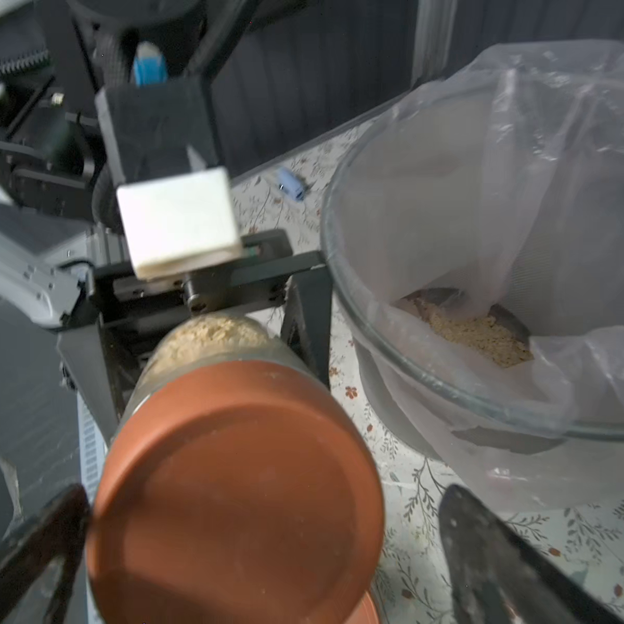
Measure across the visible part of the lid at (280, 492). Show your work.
Physical span ≈ 7.2 cm
Edge pixels: (98, 492), (380, 492)
Apparent span = 380 − 98 = 282 px
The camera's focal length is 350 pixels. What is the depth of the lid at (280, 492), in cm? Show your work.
Depth = focal length × physical span / apparent span = 350 × 7.2 / 282 = 8.9 cm
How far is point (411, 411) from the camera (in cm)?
22.5
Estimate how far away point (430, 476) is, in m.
0.408
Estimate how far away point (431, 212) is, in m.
0.348
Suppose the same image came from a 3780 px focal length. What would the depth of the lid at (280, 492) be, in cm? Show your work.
Depth = focal length × physical span / apparent span = 3780 × 7.2 / 282 = 96.5 cm
